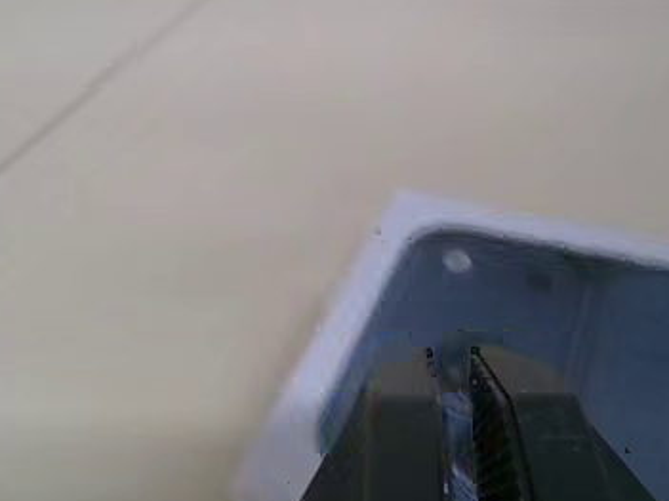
Q: So how far away from us is pixel 357,320 in this picture (centimetres)? Number only.
A: 14.3
Q: Tell me if pixel 338,309 is nearer to the camera than 20 cm. True or false?
A: true
Q: how far away is pixel 532,366 from the camera in this shot
I need it in centimetres. Number only.
A: 8.4
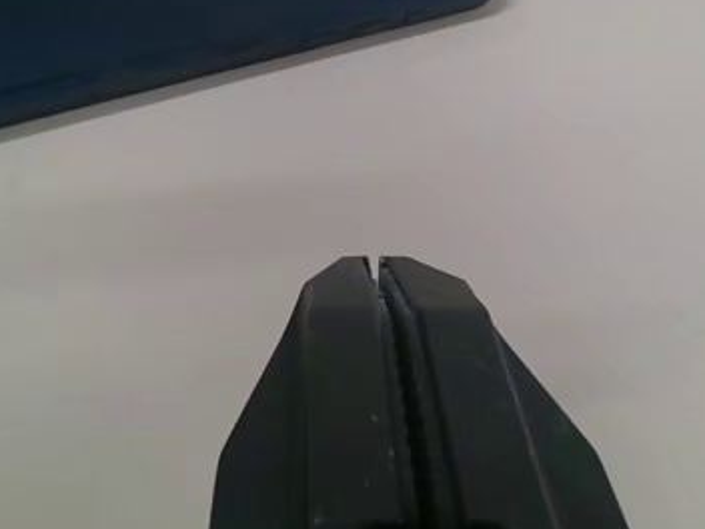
Q: So how far away from us is pixel 419,443 in this picture (centimetres)? Number only.
A: 6.5
Q: Tell me if pixel 299,99 is nearer to the camera than 50 cm. True or false?
A: true
Q: how far away is pixel 345,75 from the camera in this shot
I need it in centimetres. Number only.
A: 20.9
